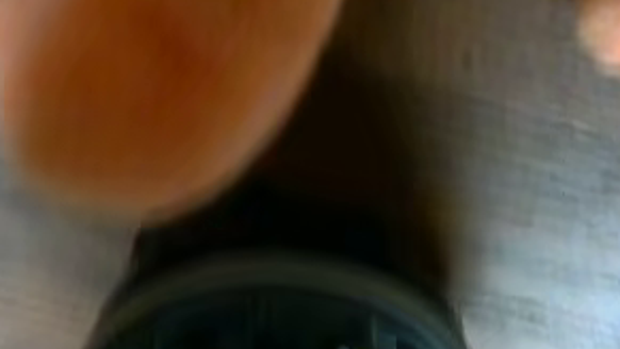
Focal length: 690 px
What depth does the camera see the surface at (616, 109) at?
3.5 inches.
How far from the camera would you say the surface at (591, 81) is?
3.5 inches.
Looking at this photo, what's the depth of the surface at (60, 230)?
3.9 inches.
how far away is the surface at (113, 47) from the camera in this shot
2.5 inches.
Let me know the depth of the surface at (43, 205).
3.9 inches.
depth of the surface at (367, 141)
3.6 inches.
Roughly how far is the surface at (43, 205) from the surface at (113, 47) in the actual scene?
1.7 inches.
